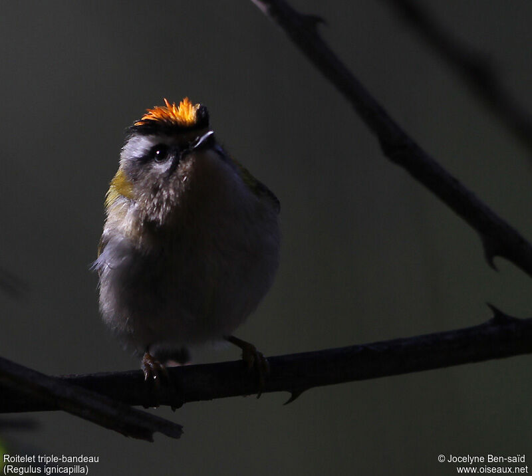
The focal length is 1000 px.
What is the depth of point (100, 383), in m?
0.21
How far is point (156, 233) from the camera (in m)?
0.24
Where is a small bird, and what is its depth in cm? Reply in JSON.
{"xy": [183, 241], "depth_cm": 24.1}
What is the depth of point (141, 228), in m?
0.25
